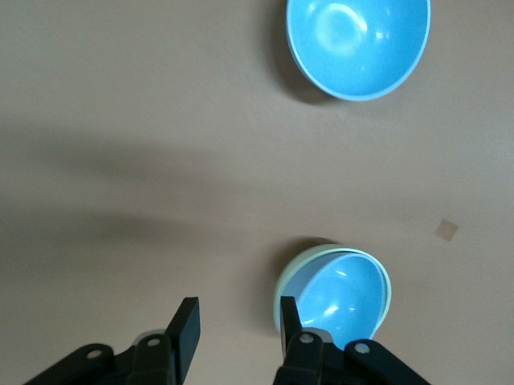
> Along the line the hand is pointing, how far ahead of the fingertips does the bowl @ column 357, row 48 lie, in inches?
Approximately 6.8 in.
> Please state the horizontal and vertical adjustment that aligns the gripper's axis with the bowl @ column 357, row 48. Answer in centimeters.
Right: 11.1 cm / up: 20.0 cm.
